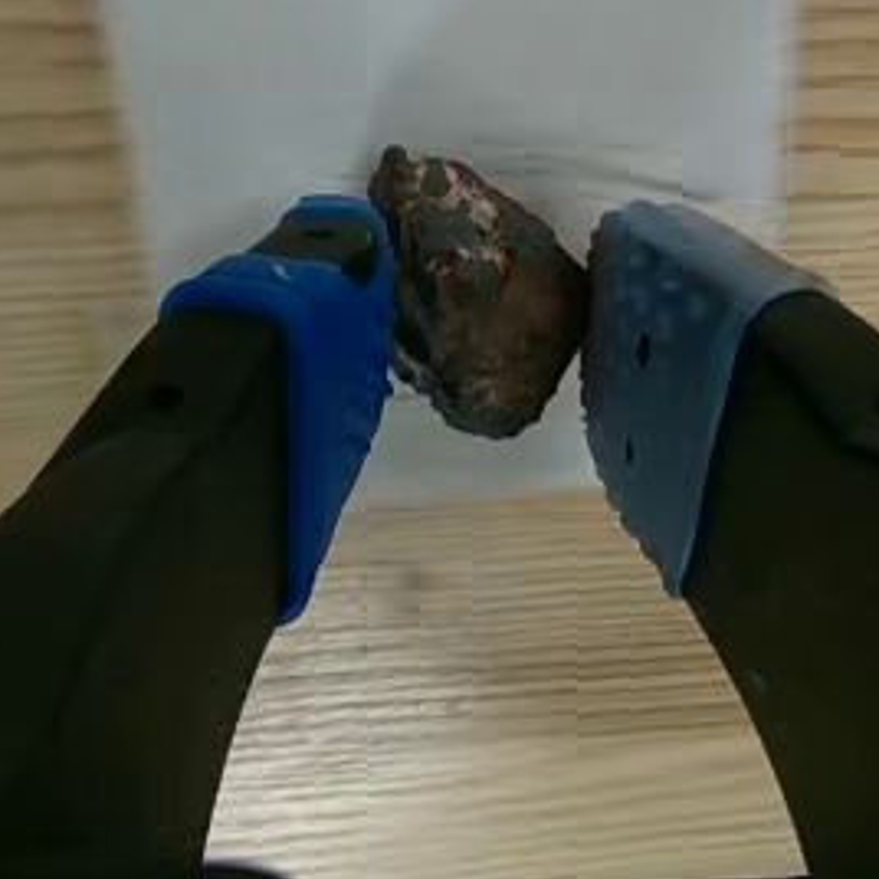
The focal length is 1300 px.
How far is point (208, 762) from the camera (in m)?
0.106
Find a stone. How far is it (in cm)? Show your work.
Position in the image: (473, 293)
Edge pixels: (394, 301), (586, 272)
Size in pixels = sqrt((586 - 394)**2 + (301 - 272)**2) = 194 px
Physical size ~ 2.0 cm
Depth = focal length * physical size / size in pixels = 1300 * 2.0 / 194 = 13.4 cm
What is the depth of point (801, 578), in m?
0.105
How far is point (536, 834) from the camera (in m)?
0.189
